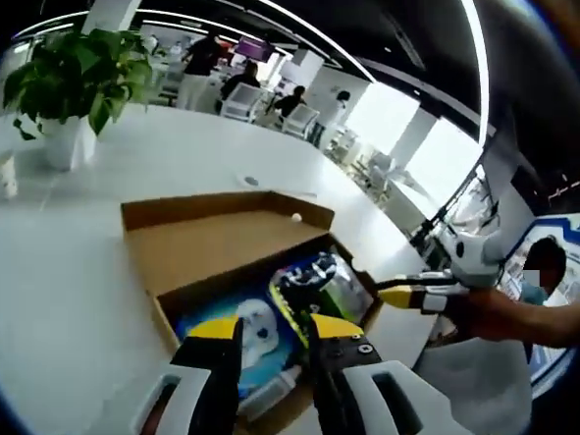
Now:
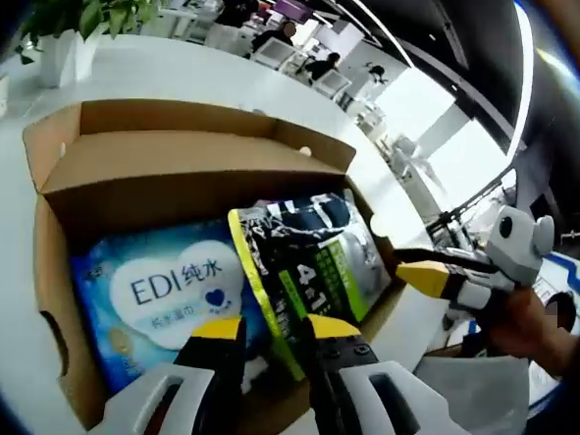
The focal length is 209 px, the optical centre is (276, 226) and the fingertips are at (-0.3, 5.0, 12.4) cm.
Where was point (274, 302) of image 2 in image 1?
[302, 328]
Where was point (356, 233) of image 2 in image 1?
[342, 274]
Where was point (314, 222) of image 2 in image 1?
[314, 276]
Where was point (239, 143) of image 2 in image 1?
[247, 222]
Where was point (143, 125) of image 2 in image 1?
[173, 218]
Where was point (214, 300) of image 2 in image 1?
[262, 335]
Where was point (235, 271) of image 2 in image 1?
[270, 315]
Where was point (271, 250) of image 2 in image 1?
[295, 300]
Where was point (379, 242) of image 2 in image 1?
[360, 275]
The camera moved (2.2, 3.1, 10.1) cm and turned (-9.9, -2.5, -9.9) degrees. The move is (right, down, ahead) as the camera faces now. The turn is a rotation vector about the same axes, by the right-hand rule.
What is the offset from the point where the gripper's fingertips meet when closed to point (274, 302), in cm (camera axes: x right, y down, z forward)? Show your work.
Same point in image 1: (302, 328)
Lens distortion: small
With the camera's turn undone = (302, 328) rotated by (9.9, 2.5, 9.9) degrees = (295, 290)
Disparity in x = 295 − 274 = 21 px
Pixels from centre = 295 − 276 = 19 px
Depth = (focal length × move right − pixels from centre × move ahead) / disparity = (209 × 2.2 − 19 × 10.1) / 21 = (459.8 − 191.9) / 21 = 267.9 / 21 = 12.8 cm
Right of the camera ≈ -0.1 cm
Down from the camera ≈ 4.9 cm
From the fingertips = (right, down, depth) − fingertips = (-0.1, 4.9, 12.8) − (-0.3, 5.0, 12.4) = (0.2, -0.1, 0.4) cm
Would the fingertips close on that exact spot? yes
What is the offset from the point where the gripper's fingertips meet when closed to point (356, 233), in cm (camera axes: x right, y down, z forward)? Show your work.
Same point in image 1: (342, 274)
Lens distortion: too large to triangulate
Estimated depth ≈ 19.7 cm
Right of the camera ≈ 7.9 cm
Down from the camera ≈ 0.7 cm
From the fingertips = (right, down, depth) − fingertips = (7.9, 0.7, 19.7) − (-0.3, 5.0, 12.4) = (8.2, -4.3, 7.3) cm
Would the fingertips close on that exact spot? no
